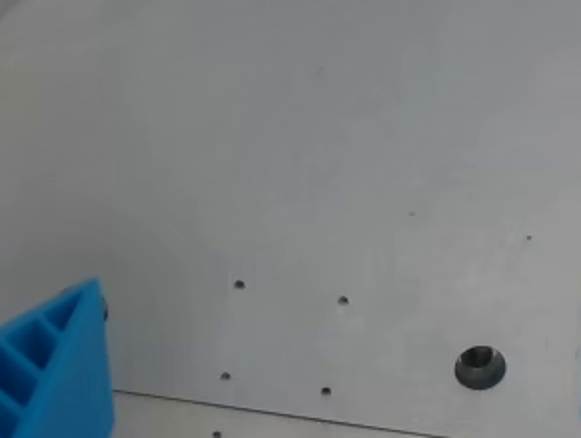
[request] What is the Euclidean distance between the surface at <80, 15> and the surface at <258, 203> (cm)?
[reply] 8.1 centimeters
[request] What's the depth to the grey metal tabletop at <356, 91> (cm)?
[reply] 38.6 centimeters
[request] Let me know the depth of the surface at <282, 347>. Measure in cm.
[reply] 42.1 centimeters
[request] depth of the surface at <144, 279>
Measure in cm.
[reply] 41.2 centimeters
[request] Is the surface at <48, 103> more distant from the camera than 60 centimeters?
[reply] no
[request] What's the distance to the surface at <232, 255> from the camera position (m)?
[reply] 0.408 meters
